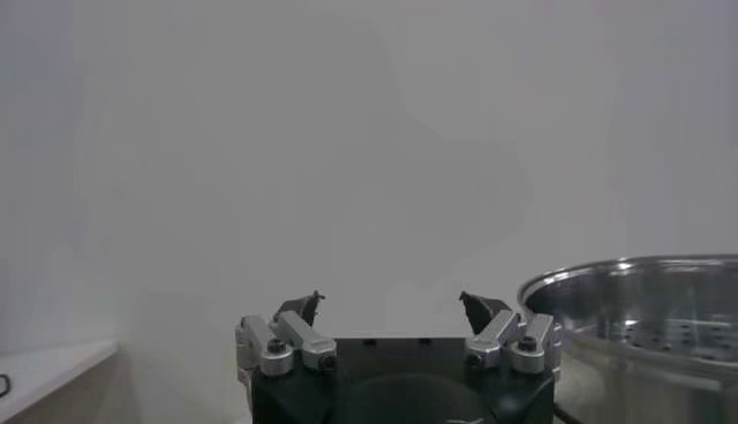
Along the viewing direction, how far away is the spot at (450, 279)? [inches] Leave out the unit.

24.9

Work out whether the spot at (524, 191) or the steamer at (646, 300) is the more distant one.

spot at (524, 191)

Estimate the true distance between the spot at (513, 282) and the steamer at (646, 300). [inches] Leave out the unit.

9.2

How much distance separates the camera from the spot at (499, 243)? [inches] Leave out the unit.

24.7

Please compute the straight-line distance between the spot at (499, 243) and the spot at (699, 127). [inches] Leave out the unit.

14.5

